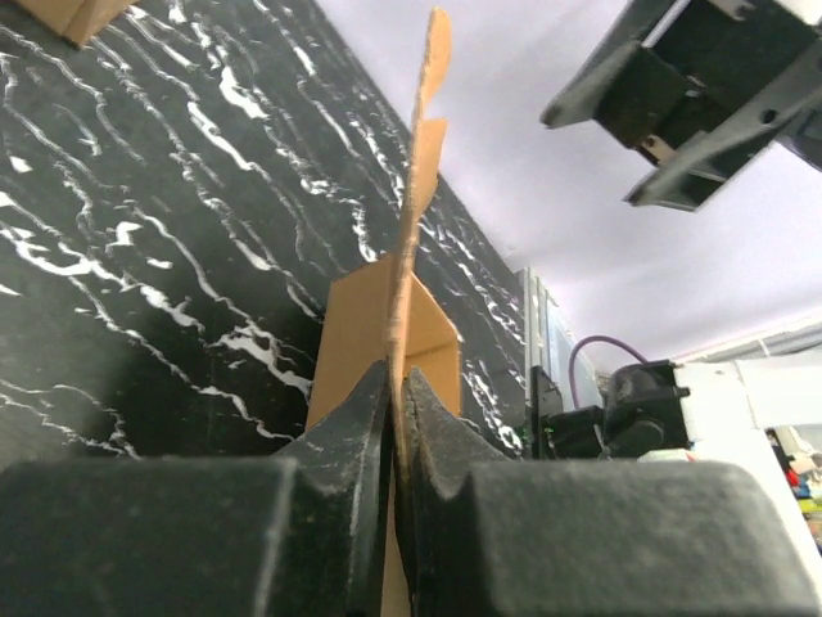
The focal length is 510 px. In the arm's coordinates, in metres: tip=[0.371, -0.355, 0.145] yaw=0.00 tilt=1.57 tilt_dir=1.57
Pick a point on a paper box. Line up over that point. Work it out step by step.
Paper box: at (75, 19)
Going straight down, the gripper lands at: (159, 476)
Gap right in the image ≈ -0.124 m
Gap up in the image ≈ 0.185 m
Image right, in the arm's axes = (cos(yaw), sin(yaw)) = (cos(0.00), sin(0.00)) = (1.000, 0.000)
Image up, in the arm's axes = (-sin(yaw), cos(yaw)) = (0.000, 1.000)
Move = gap right × image right + gap up × image up = -0.124 × (1.000, 0.000) + 0.185 × (0.000, 1.000) = (-0.124, 0.185) m
New position = tip + move = (0.371, -0.355) + (-0.124, 0.185) = (0.247, -0.170) m
Length of the move = √((-0.124)² + 0.185²) = 0.223 m
Lined up before moving (within 0.02 m)? 0.223 ≥ 0.02, so no
